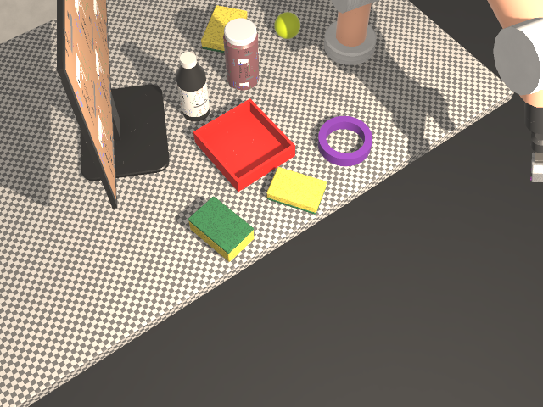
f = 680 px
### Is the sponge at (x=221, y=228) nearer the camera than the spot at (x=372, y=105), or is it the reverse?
the sponge at (x=221, y=228)

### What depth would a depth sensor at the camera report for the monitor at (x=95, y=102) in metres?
1.02 m

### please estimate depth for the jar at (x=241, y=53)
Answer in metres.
1.32 m

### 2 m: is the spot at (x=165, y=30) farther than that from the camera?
nope

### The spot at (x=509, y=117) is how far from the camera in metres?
2.49 m

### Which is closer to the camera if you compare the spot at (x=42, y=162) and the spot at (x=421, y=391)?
the spot at (x=42, y=162)

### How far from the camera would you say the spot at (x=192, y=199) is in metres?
1.28 m

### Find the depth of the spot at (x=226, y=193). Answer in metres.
1.29 m

